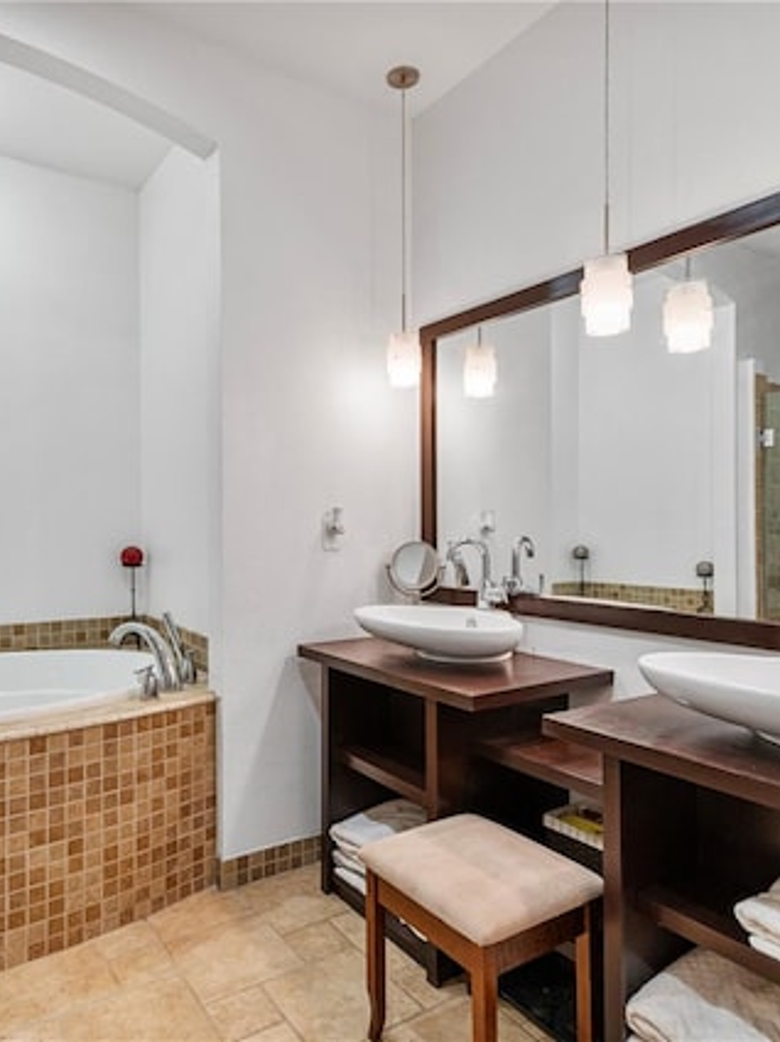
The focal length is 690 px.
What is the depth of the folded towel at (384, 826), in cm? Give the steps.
Endpoints: (333, 842), (421, 806)
Physical span ≈ 31.6 cm
Span in pixels = √((421 - 333)² + (842 - 806)²) = 95 px
Distance = focal length × physical span / span in pixels = 690 × 31.6 / 95 = 229.5 cm
